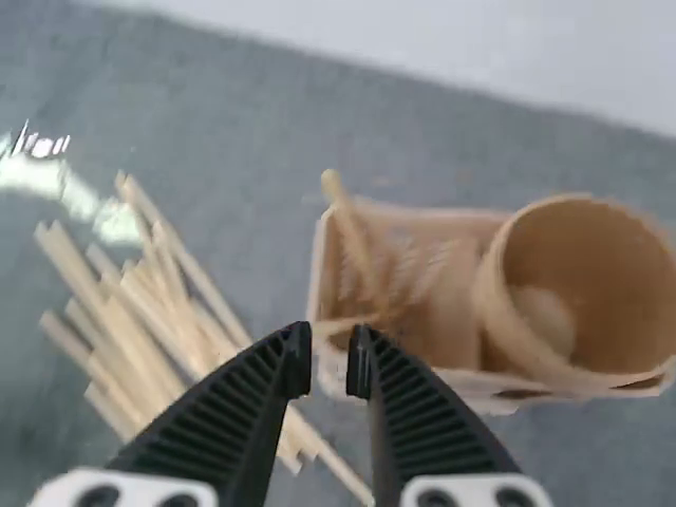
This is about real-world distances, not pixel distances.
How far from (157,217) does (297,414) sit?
0.197 m

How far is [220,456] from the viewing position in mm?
83

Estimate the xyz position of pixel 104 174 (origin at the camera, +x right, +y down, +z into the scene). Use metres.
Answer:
(-0.209, -0.068, 0.410)

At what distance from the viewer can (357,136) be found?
1.437 ft

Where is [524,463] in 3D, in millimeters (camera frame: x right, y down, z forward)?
(120, 143, 326)

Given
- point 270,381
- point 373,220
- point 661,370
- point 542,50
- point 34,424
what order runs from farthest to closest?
1. point 542,50
2. point 34,424
3. point 373,220
4. point 661,370
5. point 270,381

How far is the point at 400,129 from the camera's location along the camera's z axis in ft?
1.454

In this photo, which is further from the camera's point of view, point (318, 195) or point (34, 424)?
point (318, 195)

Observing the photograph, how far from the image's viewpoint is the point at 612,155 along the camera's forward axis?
1.432 feet

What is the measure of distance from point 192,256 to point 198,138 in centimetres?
11.7

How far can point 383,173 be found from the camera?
1.380 ft

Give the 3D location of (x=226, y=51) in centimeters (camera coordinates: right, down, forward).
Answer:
(-12.2, -20.3, 48.0)

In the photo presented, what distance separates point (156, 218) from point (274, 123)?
13.6cm

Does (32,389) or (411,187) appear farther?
(411,187)

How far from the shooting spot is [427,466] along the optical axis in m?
0.083

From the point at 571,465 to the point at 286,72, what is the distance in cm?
41.4

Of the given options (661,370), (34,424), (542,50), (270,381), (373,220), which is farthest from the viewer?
(542,50)

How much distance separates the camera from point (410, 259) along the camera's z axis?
260mm

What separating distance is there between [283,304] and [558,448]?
0.721ft

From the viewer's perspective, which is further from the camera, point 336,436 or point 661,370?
point 336,436

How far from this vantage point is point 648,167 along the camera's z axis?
432mm

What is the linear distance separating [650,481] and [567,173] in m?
0.249

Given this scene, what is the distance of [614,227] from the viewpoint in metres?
0.193
